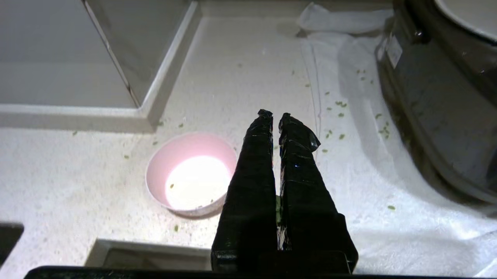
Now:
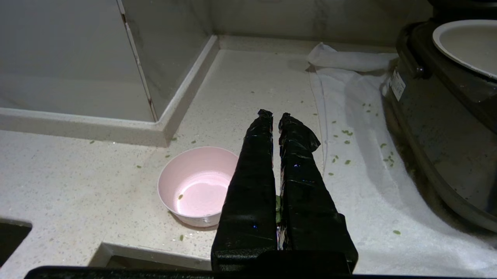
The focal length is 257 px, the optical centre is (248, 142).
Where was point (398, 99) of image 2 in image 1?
[394, 66]
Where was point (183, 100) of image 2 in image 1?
[166, 80]
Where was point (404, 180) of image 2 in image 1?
[399, 152]
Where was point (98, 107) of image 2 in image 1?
[74, 97]
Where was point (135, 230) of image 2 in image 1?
[129, 224]
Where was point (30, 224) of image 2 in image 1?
[21, 226]
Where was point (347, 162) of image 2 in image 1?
[341, 136]
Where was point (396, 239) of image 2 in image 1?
[391, 214]
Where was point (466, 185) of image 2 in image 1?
[463, 160]
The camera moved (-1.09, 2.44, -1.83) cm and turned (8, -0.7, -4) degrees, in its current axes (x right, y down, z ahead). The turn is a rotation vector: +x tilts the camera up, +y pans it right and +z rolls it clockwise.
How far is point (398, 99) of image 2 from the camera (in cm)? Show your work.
In image 1: (394, 66)
Lens distortion: small
With the camera's turn undone = (394, 66) rotated by (-8, 0.7, 4) degrees = (398, 113)
Disparity in y = 113 - 99 = 14 px
Pixels from centre = 113 - 142 = -29 px
Depth = (focal length · move down - pixels from centre · move ahead) / disparity = (257 · 2.44 - (-29) · (-1.83)) / 14 = (627.08 - 53.07) / 14 = 574.01 / 14 = 41.0 cm
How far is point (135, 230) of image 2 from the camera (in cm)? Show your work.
In image 1: (129, 224)
Lens distortion: small
With the camera's turn undone = (129, 224) rotated by (-8, 0.7, 4) degrees = (119, 256)
Disparity in y = 256 - 230 = 26 px
Pixels from centre = 256 - 142 = 114 px
Depth = (focal length · move down - pixels from centre · move ahead) / disparity = (257 · 2.44 - 114 · (-1.83)) / 26 = (627.08 - (-208.62)) / 26 = 835.7 / 26 = 32.1 cm
